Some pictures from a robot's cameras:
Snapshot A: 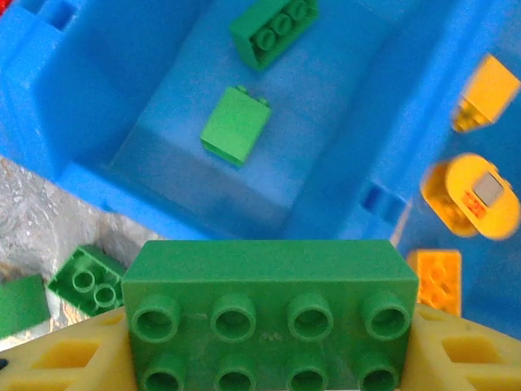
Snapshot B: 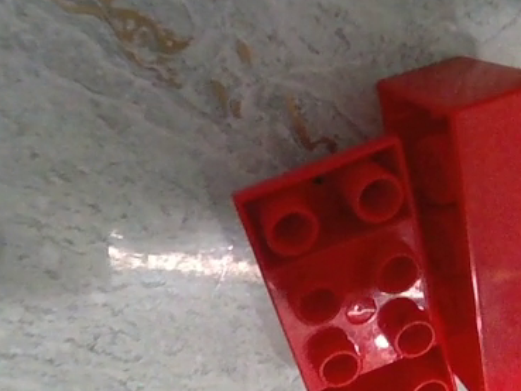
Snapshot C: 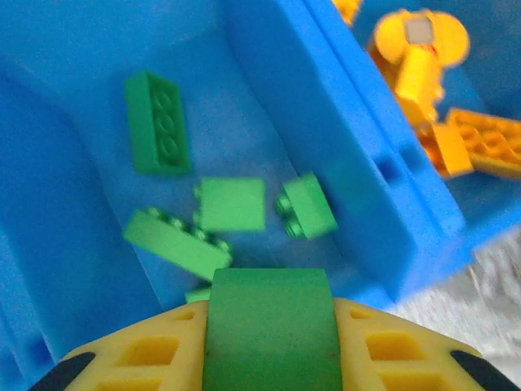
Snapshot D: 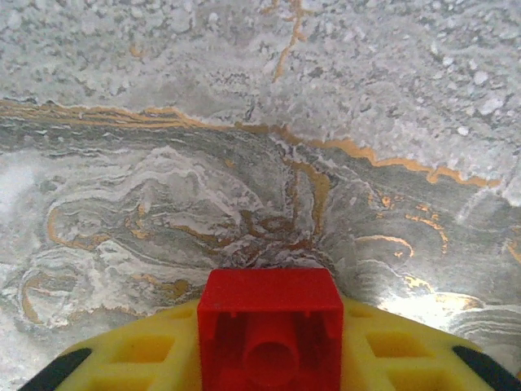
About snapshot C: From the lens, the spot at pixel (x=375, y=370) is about 6 cm away.
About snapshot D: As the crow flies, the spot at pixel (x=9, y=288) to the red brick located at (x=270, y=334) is 8 cm.
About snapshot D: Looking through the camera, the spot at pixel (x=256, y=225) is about 9 cm away.
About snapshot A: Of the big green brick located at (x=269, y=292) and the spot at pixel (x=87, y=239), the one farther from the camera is the spot at pixel (x=87, y=239).
